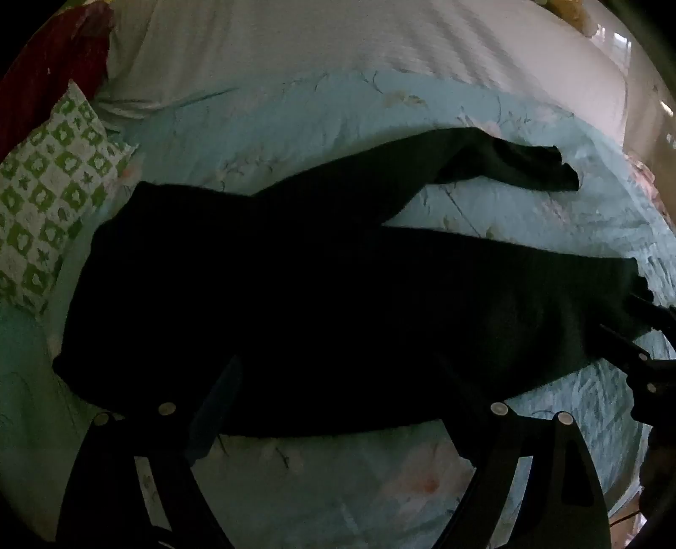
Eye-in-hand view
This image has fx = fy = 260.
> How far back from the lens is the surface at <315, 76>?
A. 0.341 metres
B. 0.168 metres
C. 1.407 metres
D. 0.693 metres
A.
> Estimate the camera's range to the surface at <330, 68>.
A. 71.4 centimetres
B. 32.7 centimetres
B.
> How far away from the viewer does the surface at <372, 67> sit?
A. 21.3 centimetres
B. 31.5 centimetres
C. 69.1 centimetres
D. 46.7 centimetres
B.
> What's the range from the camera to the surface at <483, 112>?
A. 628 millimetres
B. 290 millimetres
B.
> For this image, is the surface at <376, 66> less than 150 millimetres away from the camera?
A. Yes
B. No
B.
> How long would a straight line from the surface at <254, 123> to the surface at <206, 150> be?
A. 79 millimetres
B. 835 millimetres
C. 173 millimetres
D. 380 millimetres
A.
